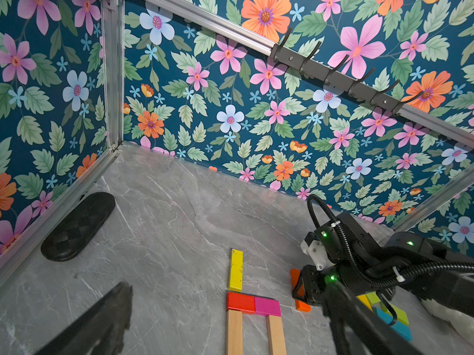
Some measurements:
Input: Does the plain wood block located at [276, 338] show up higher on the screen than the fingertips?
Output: no
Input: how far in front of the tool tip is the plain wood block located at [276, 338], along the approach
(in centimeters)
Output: roughly 15.2 centimeters
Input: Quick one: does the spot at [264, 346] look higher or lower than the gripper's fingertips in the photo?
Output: lower
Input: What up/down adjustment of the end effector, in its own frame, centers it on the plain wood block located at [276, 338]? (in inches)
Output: down: 13.7 inches
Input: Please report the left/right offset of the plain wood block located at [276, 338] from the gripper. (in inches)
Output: right: 3.4 inches
